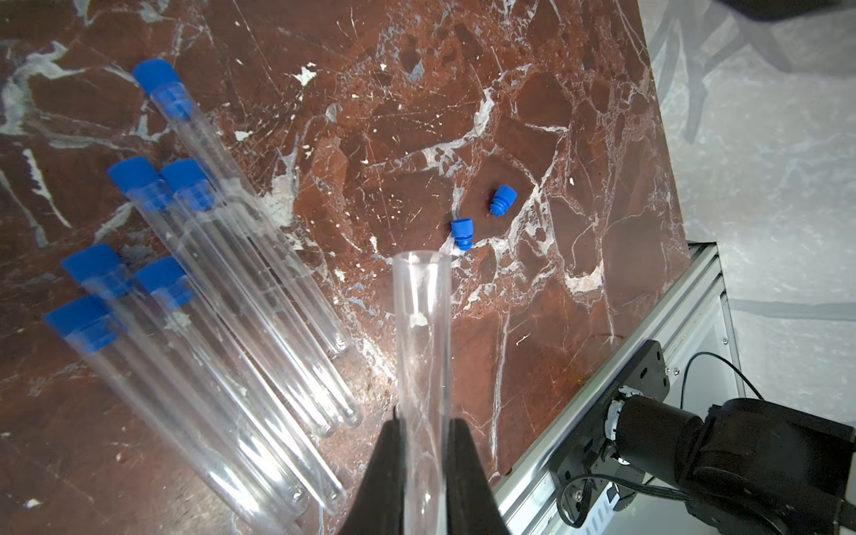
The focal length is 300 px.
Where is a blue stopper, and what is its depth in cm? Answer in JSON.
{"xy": [504, 197], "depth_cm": 23.3}
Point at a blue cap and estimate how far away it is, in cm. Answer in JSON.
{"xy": [162, 277], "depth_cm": 13.5}
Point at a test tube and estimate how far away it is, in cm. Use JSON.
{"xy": [162, 84], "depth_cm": 13.4}
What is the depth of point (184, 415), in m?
0.148
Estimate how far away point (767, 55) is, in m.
0.342
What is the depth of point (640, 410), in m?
0.287
